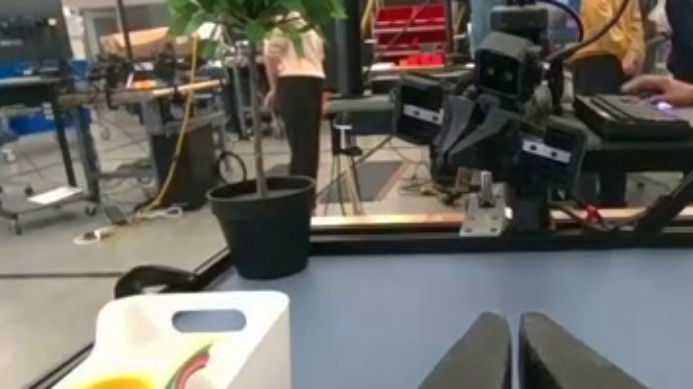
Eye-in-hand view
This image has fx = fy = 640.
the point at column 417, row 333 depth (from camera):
22.5 inches
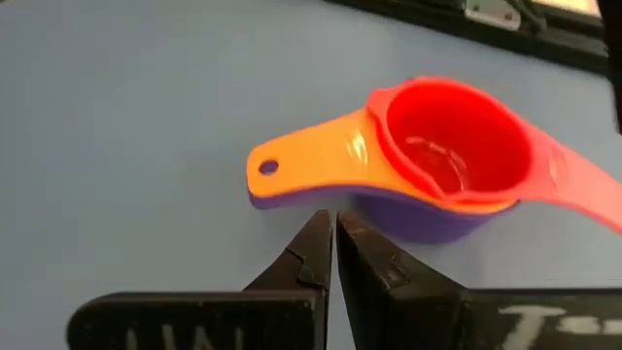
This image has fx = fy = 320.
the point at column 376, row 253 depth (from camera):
2.9 inches
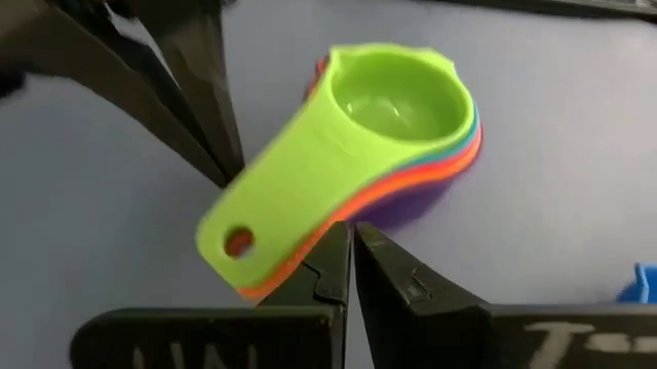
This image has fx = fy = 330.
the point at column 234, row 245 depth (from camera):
4.6 inches
